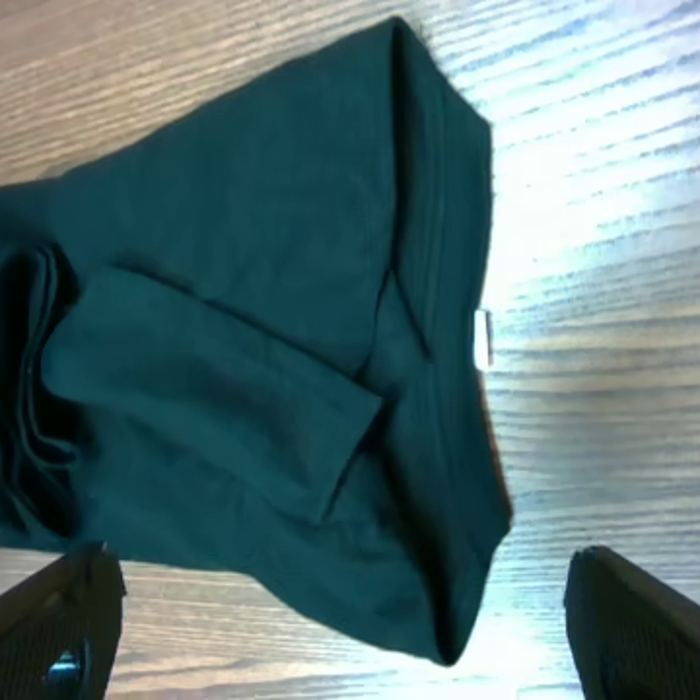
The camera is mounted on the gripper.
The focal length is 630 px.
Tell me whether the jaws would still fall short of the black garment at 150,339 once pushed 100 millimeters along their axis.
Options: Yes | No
Yes
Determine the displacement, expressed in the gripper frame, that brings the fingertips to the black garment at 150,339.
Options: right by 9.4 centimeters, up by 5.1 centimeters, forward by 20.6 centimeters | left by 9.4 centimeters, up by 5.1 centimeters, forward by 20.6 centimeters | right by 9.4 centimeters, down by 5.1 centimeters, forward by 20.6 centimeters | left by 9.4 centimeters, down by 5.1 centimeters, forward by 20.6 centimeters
left by 9.4 centimeters, down by 5.1 centimeters, forward by 20.6 centimeters
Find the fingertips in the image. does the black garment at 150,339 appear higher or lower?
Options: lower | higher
higher
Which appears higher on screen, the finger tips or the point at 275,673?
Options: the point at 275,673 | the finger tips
the finger tips
